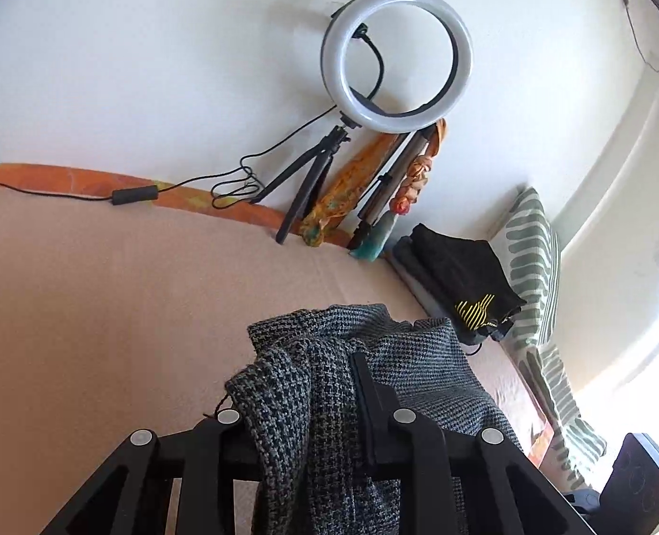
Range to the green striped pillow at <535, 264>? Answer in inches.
I'd say 28.3 in.
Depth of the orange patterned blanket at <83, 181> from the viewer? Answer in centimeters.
29.6 cm or so.
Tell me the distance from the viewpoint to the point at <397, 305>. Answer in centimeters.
Its depth is about 51.7 cm.
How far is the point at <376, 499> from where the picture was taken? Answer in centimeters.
Estimated at 7.6 cm.
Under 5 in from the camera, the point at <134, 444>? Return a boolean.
true
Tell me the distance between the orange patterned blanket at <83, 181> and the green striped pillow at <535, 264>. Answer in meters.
Close to 1.064 m.
